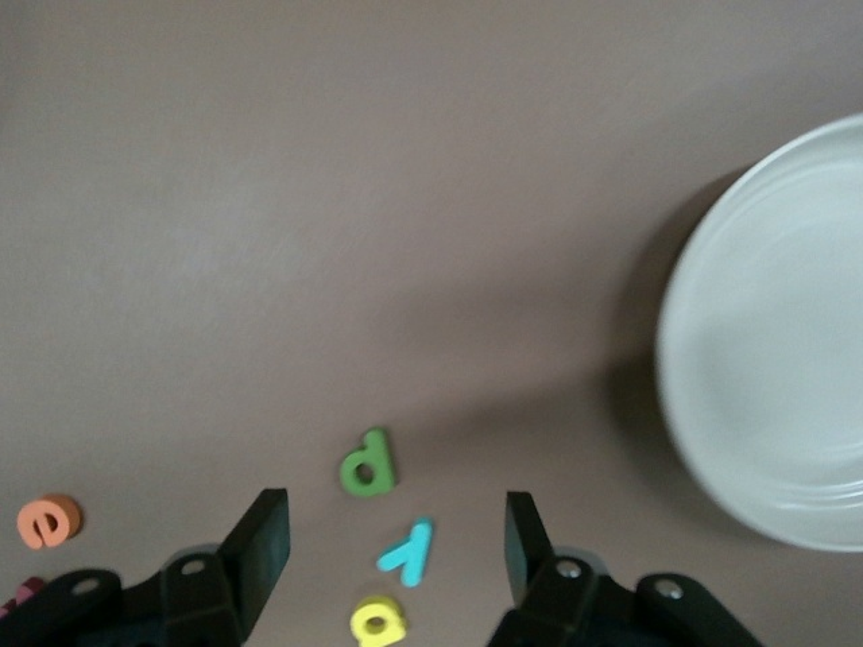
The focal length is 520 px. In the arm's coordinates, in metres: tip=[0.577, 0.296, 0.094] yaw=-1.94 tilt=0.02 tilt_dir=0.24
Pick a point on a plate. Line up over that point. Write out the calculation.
Plate: pixel (759, 343)
Spot straight below the gripper: (413, 425)
Gap right in the image ≈ 0.168 m
Gap up in the image ≈ 0.040 m
Image right, in the arm's axes = (cos(yaw), sin(yaw)) = (cos(-1.94), sin(-1.94)) = (-0.361, -0.933)
Image up, in the arm's axes = (-sin(yaw), cos(yaw)) = (0.933, -0.361)
Move = gap right × image right + gap up × image up = 0.168 × (-0.361, -0.933) + 0.040 × (0.933, -0.361) = (-0.023, -0.171) m
New position = tip + move = (0.577, 0.296) + (-0.023, -0.171) = (0.554, 0.125) m
Distance to move = √((-0.023)² + (-0.171)²) = 0.173 m
Already lined up (within 0.02 m)? 0.173 ≥ 0.02, so no
